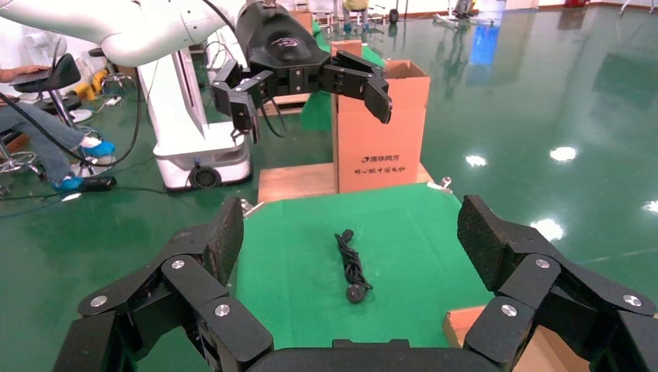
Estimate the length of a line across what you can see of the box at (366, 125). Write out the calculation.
Physical span ≈ 38.0 cm
Endpoints: (334, 127), (424, 124)
Span in pixels = sqrt((424 - 334)^2 + (127 - 124)^2) = 90 px
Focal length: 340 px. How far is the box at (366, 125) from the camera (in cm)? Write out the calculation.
Depth = focal length * physical span / span in pixels = 340 * 38.0 / 90 = 143.6 cm
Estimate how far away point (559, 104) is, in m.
2.84
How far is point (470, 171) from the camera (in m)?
2.09
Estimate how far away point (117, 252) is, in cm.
166.8
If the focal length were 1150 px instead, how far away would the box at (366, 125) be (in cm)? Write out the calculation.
Depth = focal length * physical span / span in pixels = 1150 * 38.0 / 90 = 485.6 cm
